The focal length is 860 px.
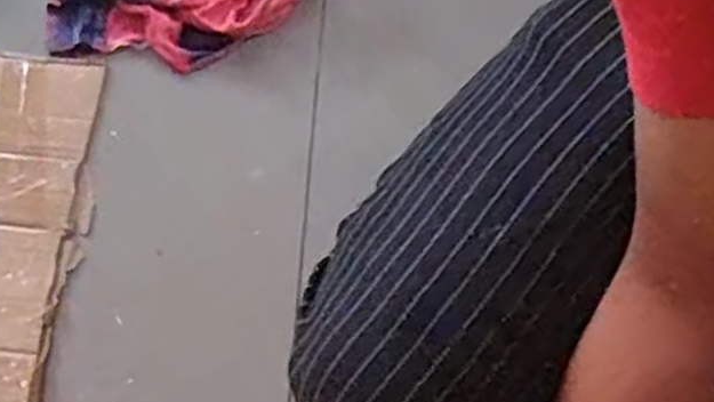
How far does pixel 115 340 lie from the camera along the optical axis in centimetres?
61.1

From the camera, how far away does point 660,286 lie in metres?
0.354

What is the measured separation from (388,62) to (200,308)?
27.1 cm

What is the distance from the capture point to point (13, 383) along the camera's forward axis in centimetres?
57.6

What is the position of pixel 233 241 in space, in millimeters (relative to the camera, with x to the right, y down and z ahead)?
(-97, 32, 666)

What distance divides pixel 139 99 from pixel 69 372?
0.234m

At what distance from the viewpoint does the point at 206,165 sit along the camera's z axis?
68.7 centimetres

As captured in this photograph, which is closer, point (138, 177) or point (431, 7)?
point (138, 177)

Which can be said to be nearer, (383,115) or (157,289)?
(157,289)

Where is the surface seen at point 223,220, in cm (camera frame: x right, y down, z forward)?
(-10.6, 1.6, 67.2)

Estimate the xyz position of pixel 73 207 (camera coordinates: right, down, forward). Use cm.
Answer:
(-22.1, 0.6, 64.6)

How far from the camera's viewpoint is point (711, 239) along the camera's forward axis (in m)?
0.346

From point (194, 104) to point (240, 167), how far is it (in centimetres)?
6.9

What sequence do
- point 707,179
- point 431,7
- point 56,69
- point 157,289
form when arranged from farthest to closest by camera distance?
point 431,7, point 56,69, point 157,289, point 707,179

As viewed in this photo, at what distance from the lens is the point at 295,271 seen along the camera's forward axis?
2.172 feet

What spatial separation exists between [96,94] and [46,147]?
0.063m

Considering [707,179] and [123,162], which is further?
[123,162]

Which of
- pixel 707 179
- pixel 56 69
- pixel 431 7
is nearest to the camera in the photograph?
pixel 707 179

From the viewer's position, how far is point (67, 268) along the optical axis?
2.041 ft

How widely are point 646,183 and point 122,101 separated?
46.7 cm

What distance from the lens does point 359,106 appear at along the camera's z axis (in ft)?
2.398

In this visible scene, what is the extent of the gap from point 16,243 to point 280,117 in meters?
0.237

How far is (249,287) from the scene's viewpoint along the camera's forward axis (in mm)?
653
